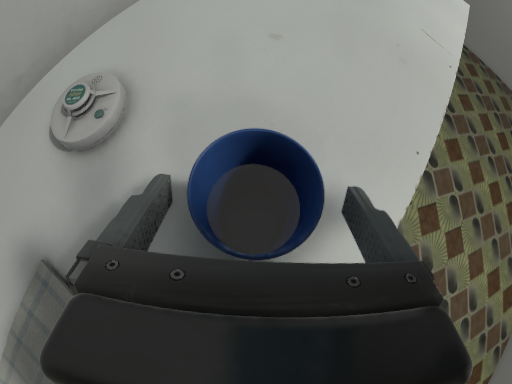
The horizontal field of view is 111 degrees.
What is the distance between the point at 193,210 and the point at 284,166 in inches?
2.78

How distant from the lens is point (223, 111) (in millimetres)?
267

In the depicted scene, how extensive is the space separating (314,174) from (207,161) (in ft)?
0.20

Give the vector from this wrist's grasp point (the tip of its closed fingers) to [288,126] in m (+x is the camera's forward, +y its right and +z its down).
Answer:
(0.101, 0.031, -0.069)

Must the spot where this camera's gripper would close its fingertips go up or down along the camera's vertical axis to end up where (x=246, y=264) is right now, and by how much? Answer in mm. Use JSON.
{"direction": "down", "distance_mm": 20}

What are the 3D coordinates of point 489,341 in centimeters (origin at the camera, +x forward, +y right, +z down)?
(98.8, 145.8, 93.3)

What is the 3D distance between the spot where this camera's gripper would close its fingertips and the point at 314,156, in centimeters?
11.4

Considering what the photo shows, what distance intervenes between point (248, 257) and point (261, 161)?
7.7 centimetres

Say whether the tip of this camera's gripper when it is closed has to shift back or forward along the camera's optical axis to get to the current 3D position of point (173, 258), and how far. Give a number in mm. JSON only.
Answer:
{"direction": "back", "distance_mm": 89}

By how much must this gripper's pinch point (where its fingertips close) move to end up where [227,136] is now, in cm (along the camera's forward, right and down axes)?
(-1.8, -1.8, -3.3)

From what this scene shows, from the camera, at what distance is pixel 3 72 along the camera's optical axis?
0.24 meters

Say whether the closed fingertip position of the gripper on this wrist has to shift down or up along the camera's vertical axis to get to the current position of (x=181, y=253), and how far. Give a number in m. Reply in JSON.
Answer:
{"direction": "down", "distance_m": 0.053}

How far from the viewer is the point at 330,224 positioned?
236 mm

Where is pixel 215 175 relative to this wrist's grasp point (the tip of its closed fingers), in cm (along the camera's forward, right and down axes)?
(0.9, -2.9, -1.2)

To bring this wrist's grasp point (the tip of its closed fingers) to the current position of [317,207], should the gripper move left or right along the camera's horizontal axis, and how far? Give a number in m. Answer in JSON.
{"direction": "right", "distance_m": 0.032}

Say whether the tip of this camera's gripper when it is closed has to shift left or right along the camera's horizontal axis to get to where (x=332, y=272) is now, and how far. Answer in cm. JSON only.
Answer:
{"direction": "right", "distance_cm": 2.1}

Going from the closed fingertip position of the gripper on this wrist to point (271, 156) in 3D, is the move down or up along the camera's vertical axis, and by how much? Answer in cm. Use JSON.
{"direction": "up", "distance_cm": 2.5}

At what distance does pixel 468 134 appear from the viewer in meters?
1.40

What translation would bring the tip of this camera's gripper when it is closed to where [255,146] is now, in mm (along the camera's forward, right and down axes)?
(0, -2, -30)

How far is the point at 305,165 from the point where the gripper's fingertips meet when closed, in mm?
34
